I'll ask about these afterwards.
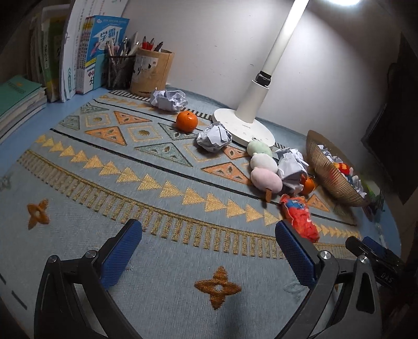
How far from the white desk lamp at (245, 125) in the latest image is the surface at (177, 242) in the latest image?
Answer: 299 millimetres
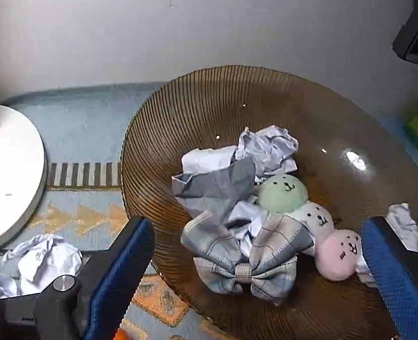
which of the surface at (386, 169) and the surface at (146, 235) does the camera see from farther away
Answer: the surface at (386, 169)
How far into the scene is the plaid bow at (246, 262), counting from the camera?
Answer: 184 millimetres
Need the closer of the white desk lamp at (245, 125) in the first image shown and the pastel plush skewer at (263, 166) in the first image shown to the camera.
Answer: the pastel plush skewer
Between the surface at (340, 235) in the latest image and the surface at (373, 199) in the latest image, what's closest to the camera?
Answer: the surface at (340, 235) in the latest image
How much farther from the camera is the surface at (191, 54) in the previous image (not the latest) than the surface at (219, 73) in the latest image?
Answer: 55 millimetres
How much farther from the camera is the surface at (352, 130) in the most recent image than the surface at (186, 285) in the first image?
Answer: 186 millimetres
